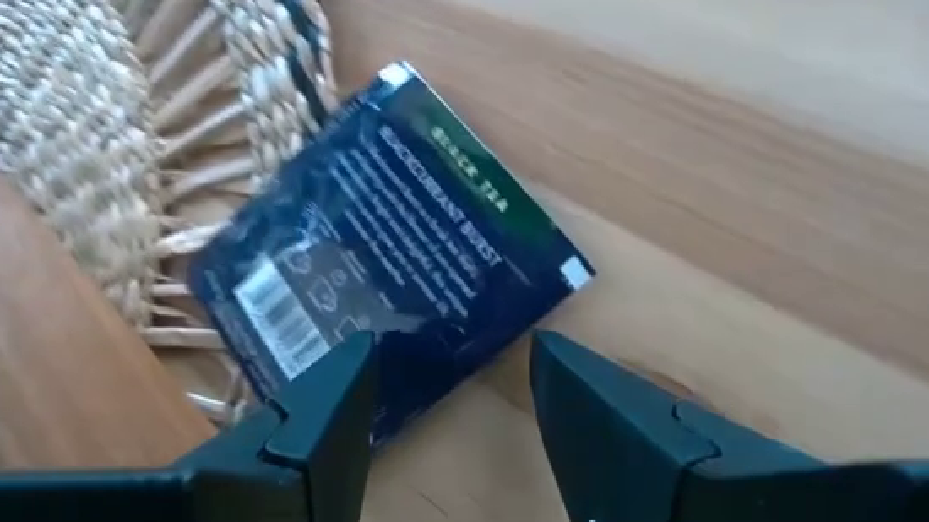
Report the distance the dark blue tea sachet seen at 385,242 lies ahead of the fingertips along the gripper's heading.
2 centimeters
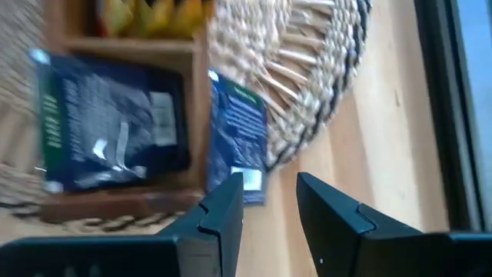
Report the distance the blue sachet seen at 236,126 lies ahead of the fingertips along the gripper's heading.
5 centimeters
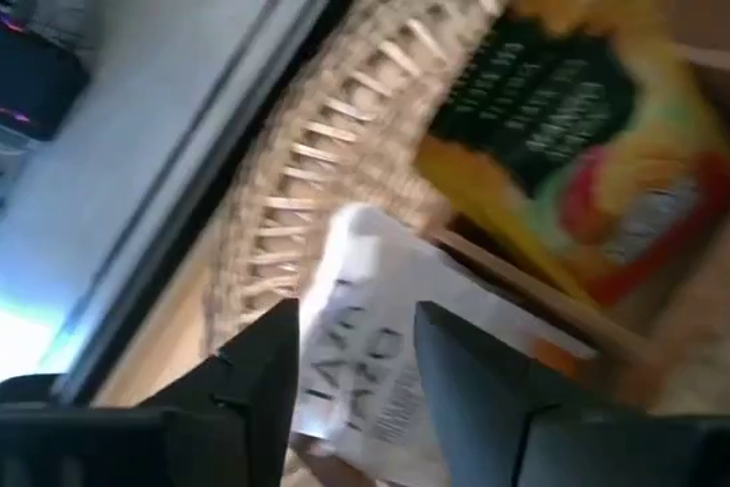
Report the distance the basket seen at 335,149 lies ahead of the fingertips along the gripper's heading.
15 centimeters
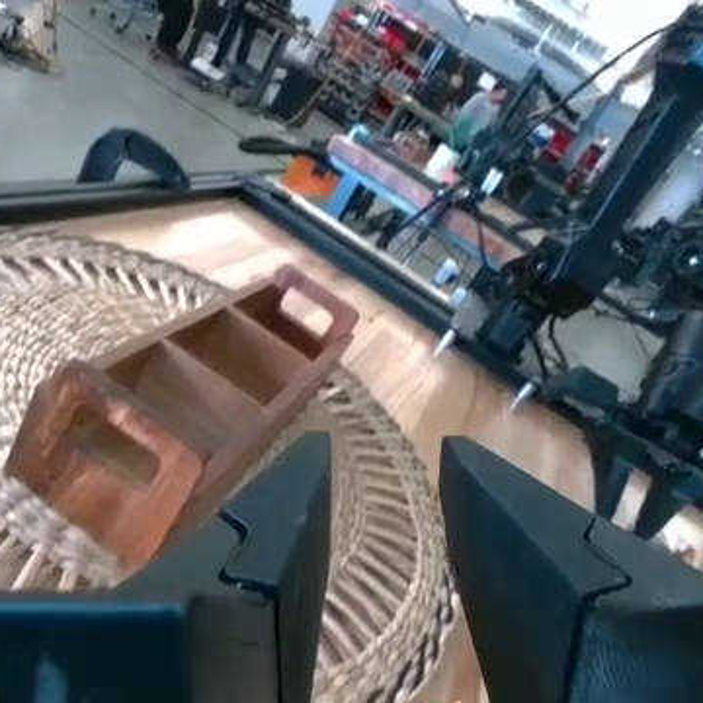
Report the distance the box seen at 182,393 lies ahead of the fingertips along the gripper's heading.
21 centimeters
